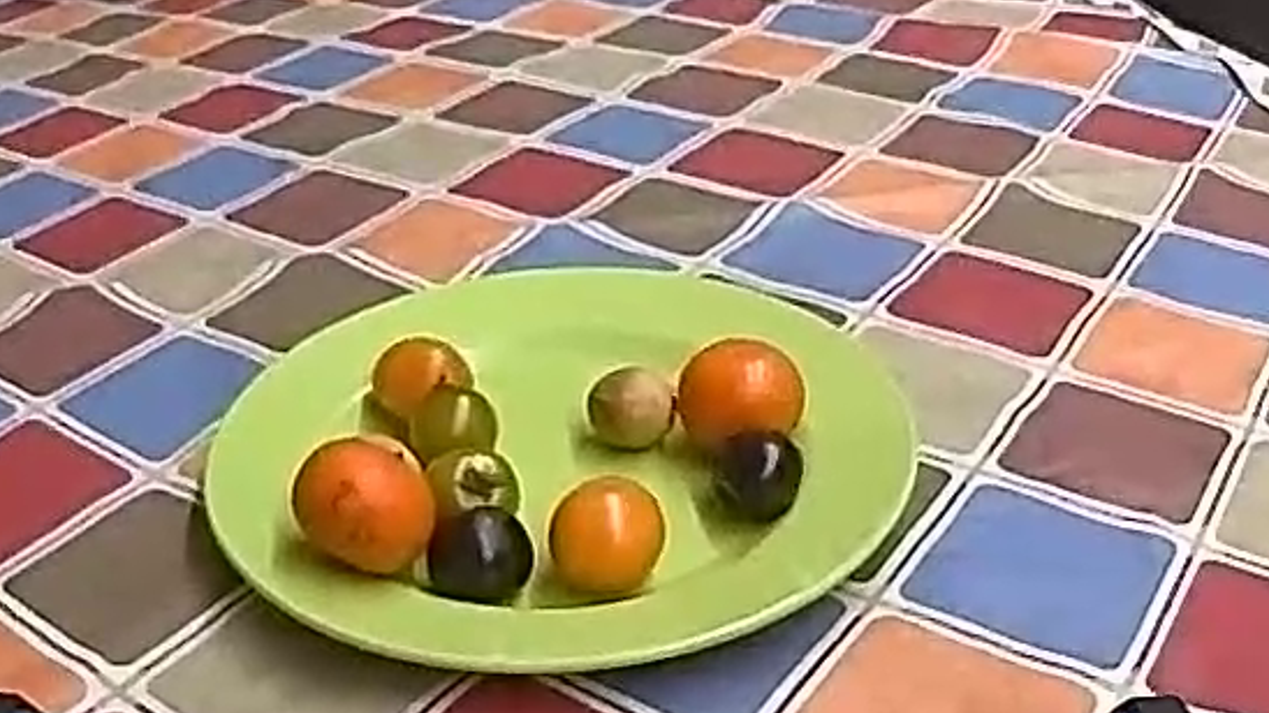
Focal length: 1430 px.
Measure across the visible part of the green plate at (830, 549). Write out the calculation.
Physical span: about 21.7 cm
Edges: (200, 473), (915, 473)
Span in the image = 915 - 200 = 715 px
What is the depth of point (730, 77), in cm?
78.7
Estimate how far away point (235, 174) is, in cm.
70.1
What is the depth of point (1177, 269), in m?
0.559
